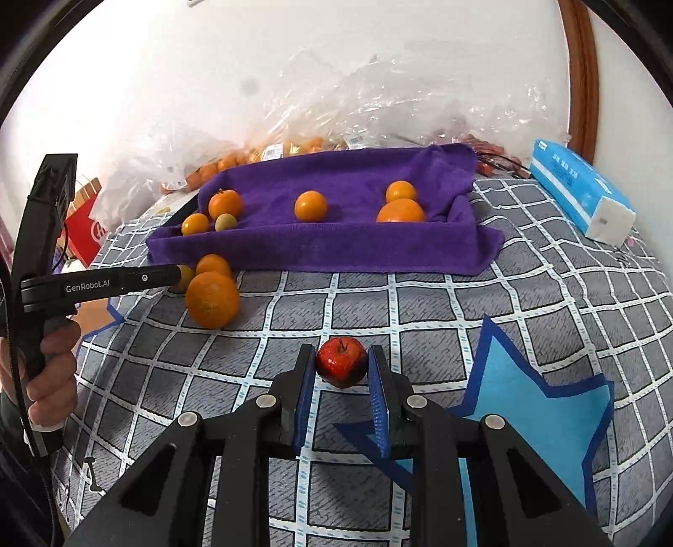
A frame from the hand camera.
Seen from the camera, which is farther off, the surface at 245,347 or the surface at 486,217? The surface at 486,217
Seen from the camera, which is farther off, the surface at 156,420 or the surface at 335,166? The surface at 335,166
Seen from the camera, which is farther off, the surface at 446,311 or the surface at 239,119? The surface at 239,119
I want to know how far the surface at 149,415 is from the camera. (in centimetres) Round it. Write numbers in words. Twelve centimetres
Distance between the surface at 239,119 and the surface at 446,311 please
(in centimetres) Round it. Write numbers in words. Fifty-eight centimetres
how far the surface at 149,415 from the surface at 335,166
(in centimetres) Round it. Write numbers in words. Thirty-five centimetres
